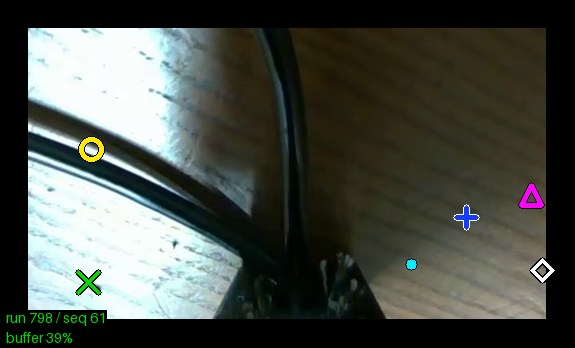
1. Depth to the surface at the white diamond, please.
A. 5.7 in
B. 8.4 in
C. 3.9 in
C
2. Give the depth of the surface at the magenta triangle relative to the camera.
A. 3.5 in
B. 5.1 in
A
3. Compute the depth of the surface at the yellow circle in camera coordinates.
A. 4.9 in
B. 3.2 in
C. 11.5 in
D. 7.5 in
B
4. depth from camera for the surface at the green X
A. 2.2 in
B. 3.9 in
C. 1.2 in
B
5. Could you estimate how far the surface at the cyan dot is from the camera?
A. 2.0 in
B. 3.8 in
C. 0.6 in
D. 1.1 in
B
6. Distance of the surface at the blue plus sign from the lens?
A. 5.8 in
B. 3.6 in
B
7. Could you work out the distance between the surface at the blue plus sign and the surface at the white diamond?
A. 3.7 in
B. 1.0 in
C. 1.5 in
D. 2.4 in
B
